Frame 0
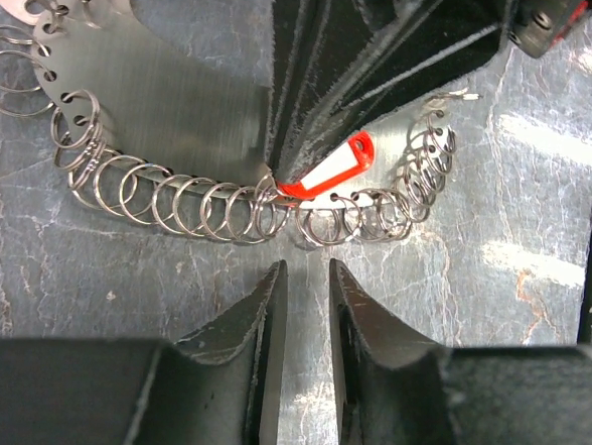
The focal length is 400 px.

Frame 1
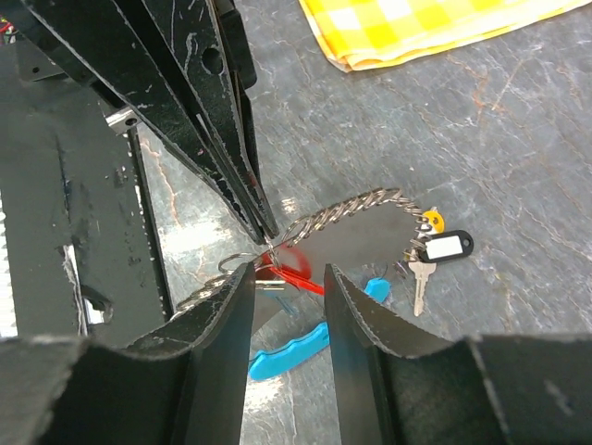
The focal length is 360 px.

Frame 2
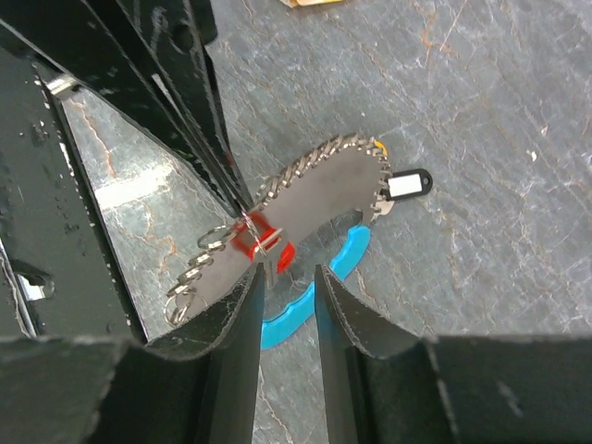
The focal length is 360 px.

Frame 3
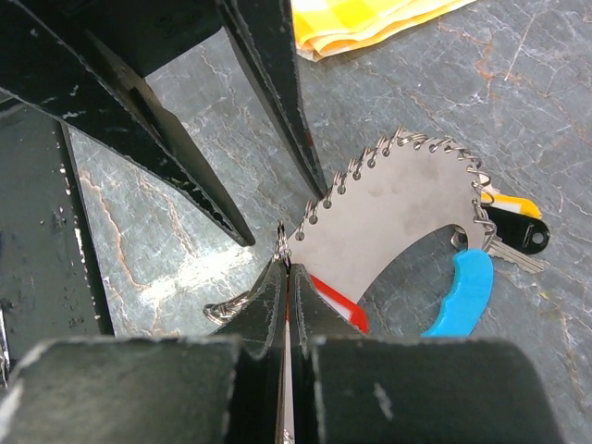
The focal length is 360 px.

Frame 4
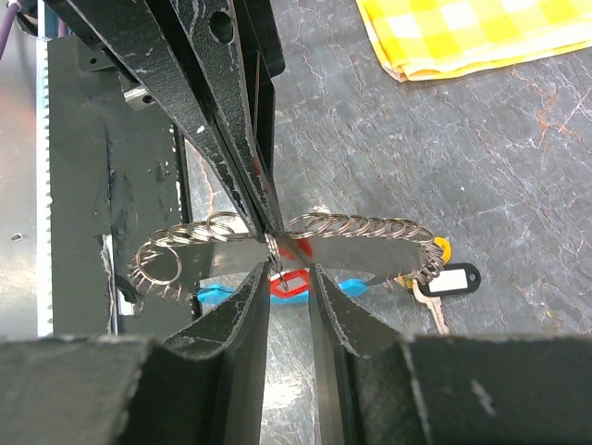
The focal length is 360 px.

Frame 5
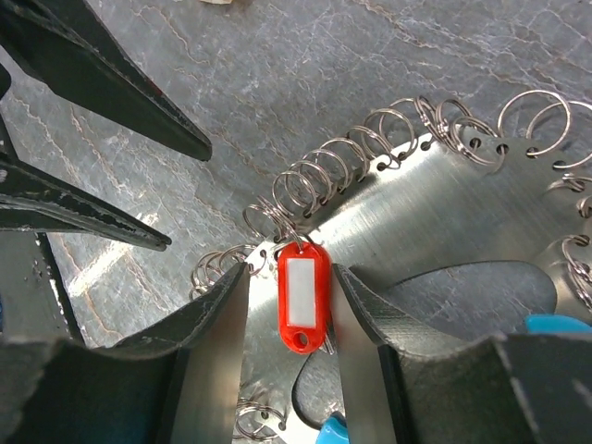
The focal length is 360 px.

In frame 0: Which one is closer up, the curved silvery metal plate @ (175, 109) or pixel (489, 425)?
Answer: Pixel (489, 425)
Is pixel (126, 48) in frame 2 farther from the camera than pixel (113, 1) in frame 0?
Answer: No
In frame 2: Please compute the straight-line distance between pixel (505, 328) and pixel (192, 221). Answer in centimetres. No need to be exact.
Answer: ~27 centimeters
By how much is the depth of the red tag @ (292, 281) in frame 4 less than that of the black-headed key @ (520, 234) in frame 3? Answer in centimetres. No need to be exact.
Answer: 3 centimeters
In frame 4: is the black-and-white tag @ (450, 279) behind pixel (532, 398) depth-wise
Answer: Yes
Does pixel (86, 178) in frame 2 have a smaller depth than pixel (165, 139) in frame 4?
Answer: Yes
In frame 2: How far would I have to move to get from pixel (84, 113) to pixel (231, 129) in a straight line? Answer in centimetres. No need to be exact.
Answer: ~11 centimeters
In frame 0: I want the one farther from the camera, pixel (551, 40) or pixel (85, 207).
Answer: Pixel (85, 207)
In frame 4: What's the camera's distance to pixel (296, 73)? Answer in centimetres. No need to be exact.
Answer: ~32 centimeters
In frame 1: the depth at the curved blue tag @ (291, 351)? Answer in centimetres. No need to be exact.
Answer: ~25 centimeters
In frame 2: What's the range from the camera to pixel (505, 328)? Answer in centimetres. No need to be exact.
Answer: ~30 centimeters
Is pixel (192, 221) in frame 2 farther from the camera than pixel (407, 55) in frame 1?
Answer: No
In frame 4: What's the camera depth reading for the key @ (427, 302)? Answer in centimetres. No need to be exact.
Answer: ~26 centimeters
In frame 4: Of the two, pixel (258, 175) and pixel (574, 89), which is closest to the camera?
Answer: Pixel (258, 175)
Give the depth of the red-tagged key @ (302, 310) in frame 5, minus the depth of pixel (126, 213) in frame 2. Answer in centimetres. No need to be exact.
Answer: -11 centimeters
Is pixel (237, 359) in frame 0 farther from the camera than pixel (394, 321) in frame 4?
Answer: No
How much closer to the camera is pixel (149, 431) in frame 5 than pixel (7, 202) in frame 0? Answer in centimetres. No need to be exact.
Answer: 9 centimeters
